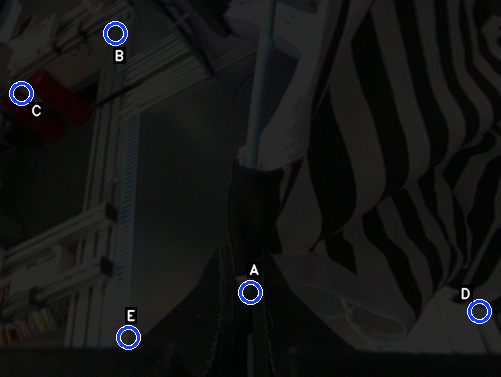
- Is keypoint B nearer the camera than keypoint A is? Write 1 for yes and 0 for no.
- 0
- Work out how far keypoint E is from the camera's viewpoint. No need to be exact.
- Somewhere near 28 inches.
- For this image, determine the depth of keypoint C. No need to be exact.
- 104 inches or so.
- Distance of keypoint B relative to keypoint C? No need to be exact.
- Just about 65 inches.
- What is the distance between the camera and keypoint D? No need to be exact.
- 19 inches or so.
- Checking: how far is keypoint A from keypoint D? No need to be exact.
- It's about 18 inches.
